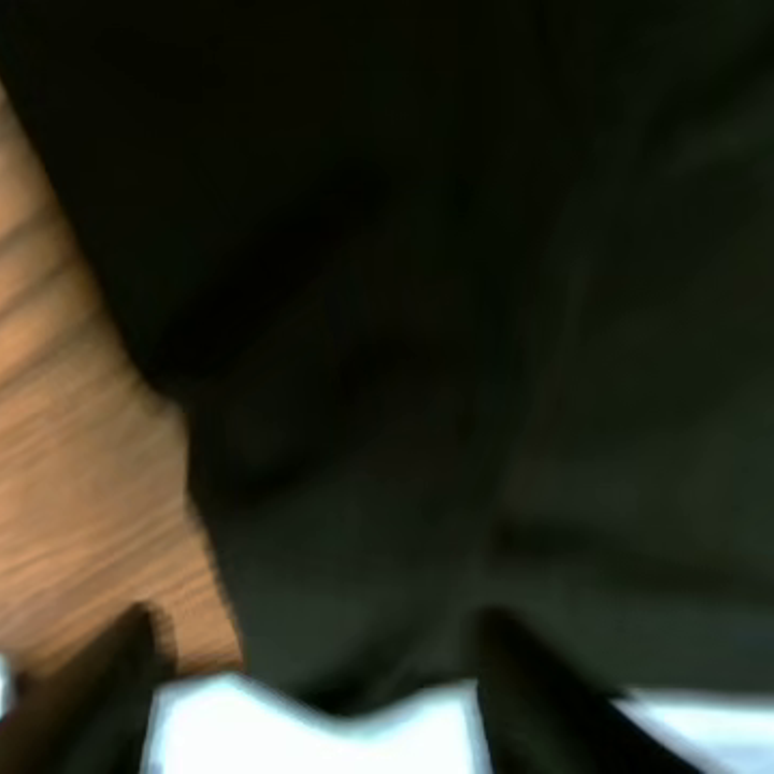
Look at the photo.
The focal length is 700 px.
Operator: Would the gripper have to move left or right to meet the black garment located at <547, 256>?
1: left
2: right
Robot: 2
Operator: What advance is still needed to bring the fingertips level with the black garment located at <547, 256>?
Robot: 0.024 m.
